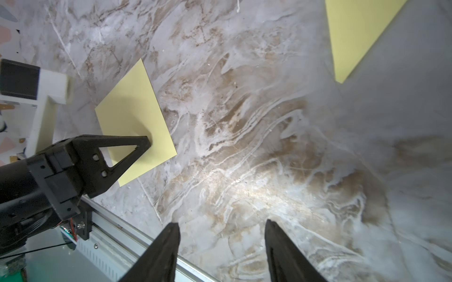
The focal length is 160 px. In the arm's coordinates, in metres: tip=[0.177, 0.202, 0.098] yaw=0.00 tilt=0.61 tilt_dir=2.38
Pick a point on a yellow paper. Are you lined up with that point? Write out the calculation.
Yellow paper: at (127, 112)
Where the gripper would land if lowered straight down: (259, 185)
Error right in the picture ≈ -0.213 m
Error up in the picture ≈ 0.081 m
Picture right, in the arm's axes = (cos(yaw), sin(yaw)) = (cos(0.00), sin(0.00)) = (1.000, 0.000)
Picture up, in the arm's axes = (-sin(yaw), cos(yaw)) = (0.000, 1.000)
Move = error right × picture right + error up × picture up = -0.213 × (1.000, 0.000) + 0.081 × (0.000, 1.000) = (-0.213, 0.081) m
Goal = tip + move = (0.177, 0.202) + (-0.213, 0.081) = (-0.036, 0.283) m
Length of the move = √((-0.213)² + 0.081²) = 0.228 m
Lined up (within 0.02 m)? 0.228 ≥ 0.02, so no
